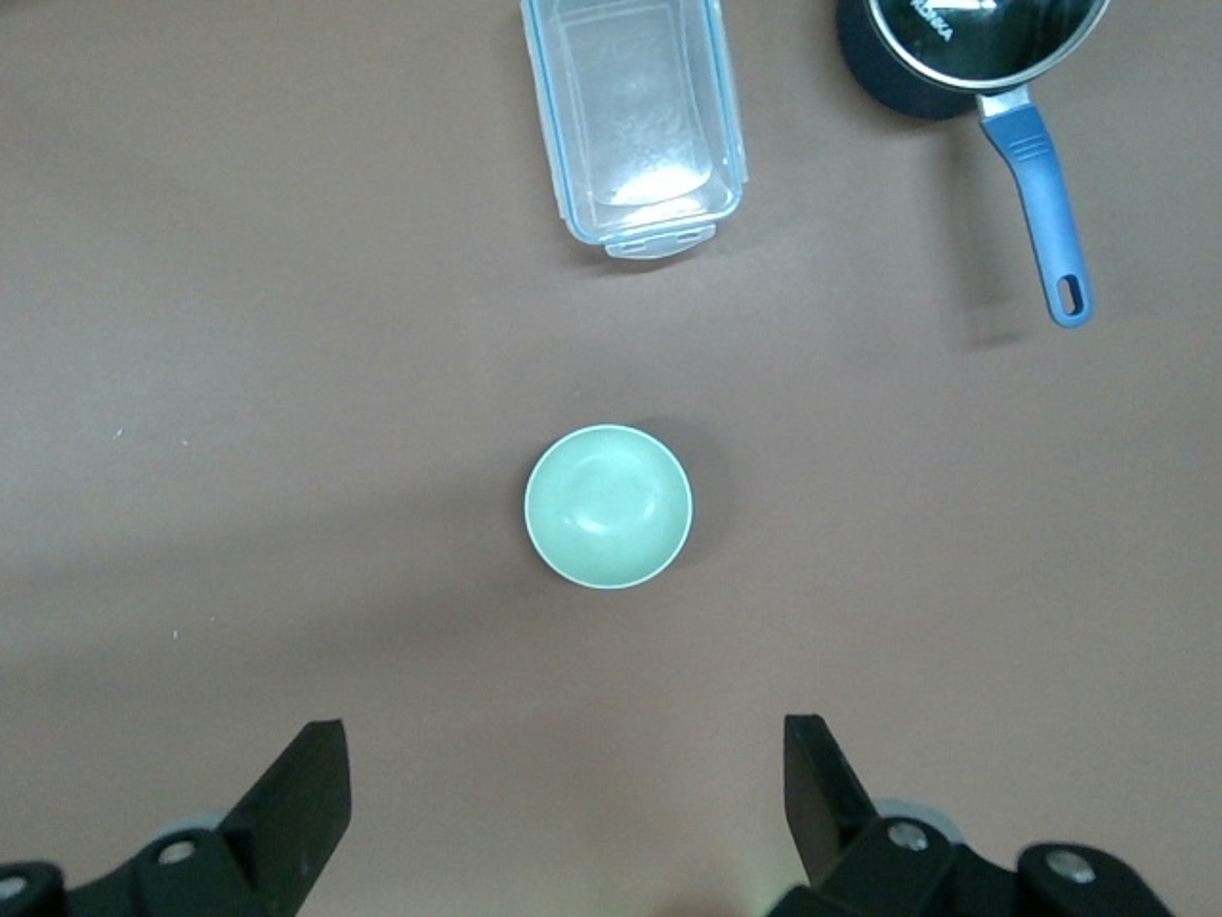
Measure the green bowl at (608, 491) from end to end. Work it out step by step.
Real size ≈ 13.9 cm
Opposite edges: (526, 506), (692, 506)
Size in the image = 692 − 526 = 166 px
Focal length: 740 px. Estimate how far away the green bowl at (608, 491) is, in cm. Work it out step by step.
Depth = focal length × real size ÷ size in the image = 740 × 13.9 ÷ 166 = 62.0 cm
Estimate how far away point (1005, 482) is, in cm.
62.8
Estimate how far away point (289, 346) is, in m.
0.627
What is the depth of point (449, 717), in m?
0.669
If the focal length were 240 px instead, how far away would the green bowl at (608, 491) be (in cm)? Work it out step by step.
Depth = focal length × real size ÷ size in the image = 240 × 13.9 ÷ 166 = 20.1 cm
